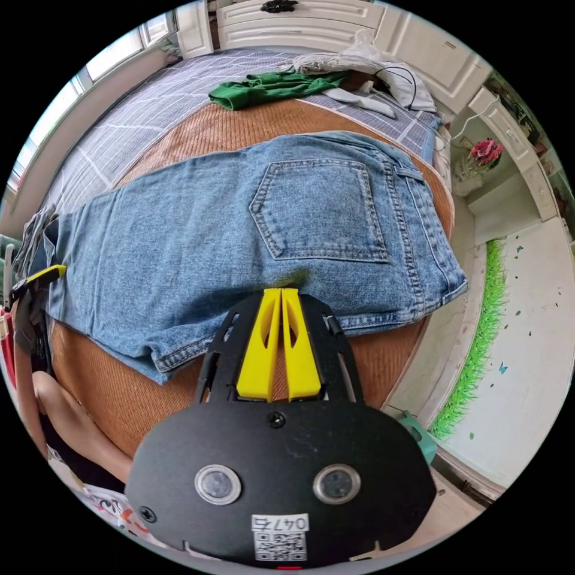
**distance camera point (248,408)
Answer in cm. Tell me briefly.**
Roughly 4.8 cm.

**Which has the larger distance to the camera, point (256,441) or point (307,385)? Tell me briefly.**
Point (307,385), I'd say.

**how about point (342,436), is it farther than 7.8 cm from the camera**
nope

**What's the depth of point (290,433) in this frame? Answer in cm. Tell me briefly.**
Close to 4.1 cm.

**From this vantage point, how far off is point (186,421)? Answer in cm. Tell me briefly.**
Close to 4.0 cm.

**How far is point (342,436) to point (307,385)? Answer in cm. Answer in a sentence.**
It's about 2.6 cm.

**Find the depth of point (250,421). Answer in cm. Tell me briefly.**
About 4.4 cm.

